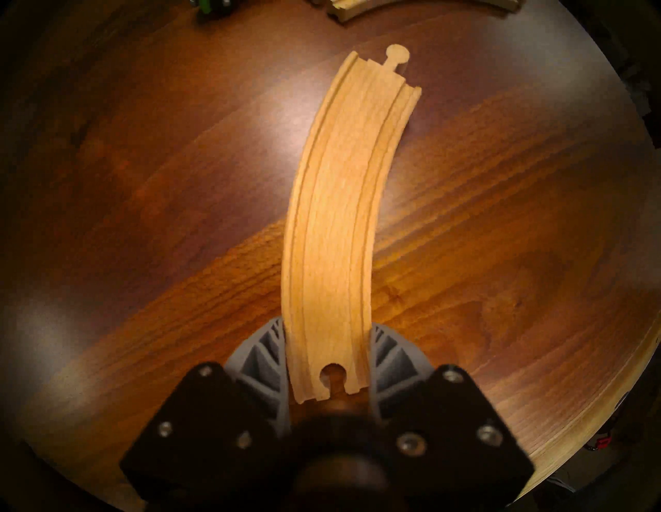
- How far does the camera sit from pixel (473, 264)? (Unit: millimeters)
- Somewhere near 130 mm.
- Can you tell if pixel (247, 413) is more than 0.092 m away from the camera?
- Nope.
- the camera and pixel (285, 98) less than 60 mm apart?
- Nope.
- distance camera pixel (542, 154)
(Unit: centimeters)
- Somewhere near 13.1 cm.
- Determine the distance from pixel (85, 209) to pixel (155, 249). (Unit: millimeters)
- Close to 60 mm.
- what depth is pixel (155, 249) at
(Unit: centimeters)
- It's roughly 12.9 cm from the lens.
